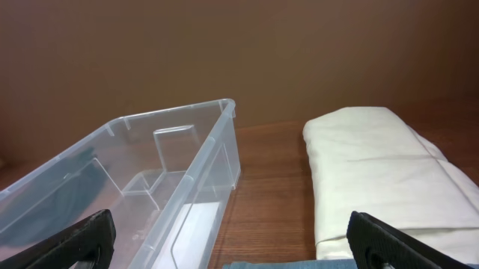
Is the gripper going to be short of the cream cloth at [382, 175] even after moving 10 cm in the direction it points?
A: Yes B: No

A

Looking at the image, does the cream cloth at [382, 175] sit to the right of the end effector?
A: No B: Yes

B

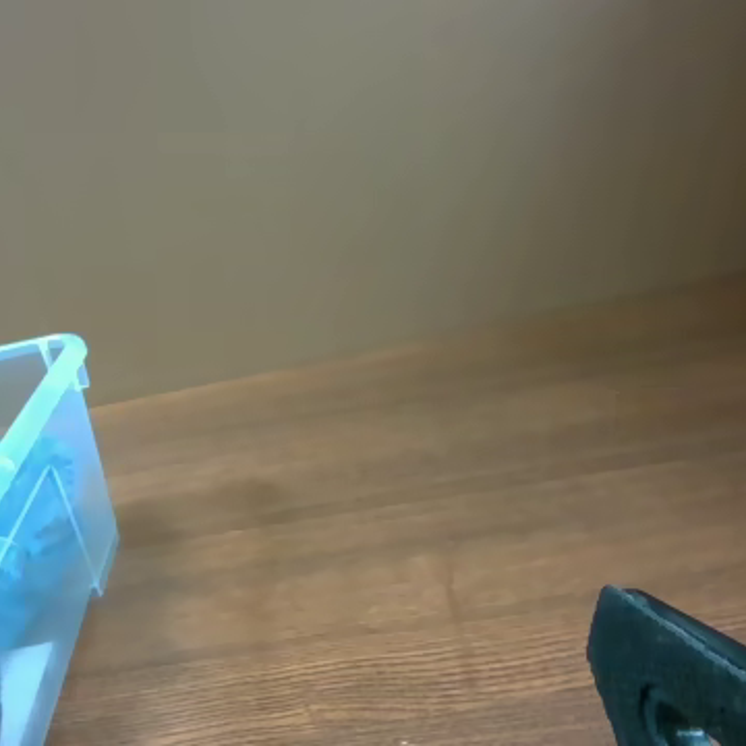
Is the gripper going to be short of the container at [73, 488] even after moving 50 cm in the direction it points?
A: No B: Yes

A

Looking at the image, does the container at [73, 488] sit to the right of the end effector?
A: No B: Yes

A

